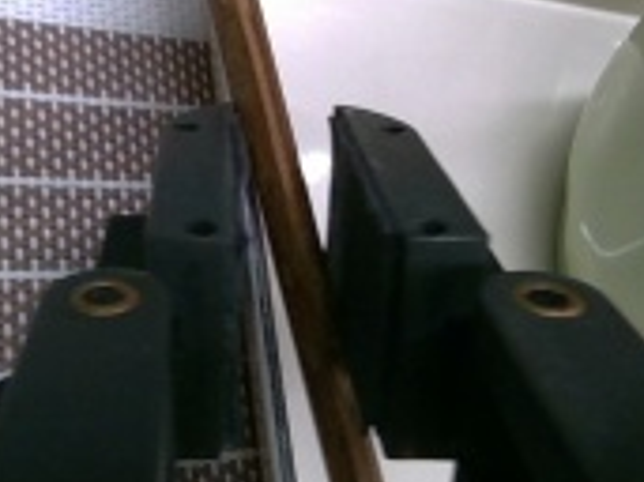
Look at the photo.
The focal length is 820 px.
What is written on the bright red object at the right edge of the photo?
The object at the right edge is pale green rather than red, and no writing is visible on it.
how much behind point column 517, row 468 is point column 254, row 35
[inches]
about 1.1 inches
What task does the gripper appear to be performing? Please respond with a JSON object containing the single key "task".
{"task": "positioning the gripper's fingers around a slender brown stick, apparently to grasp or release it"}
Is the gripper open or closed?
Partly open
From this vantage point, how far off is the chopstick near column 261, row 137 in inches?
about 3.9 inches
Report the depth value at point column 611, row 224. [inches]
about 4.8 inches
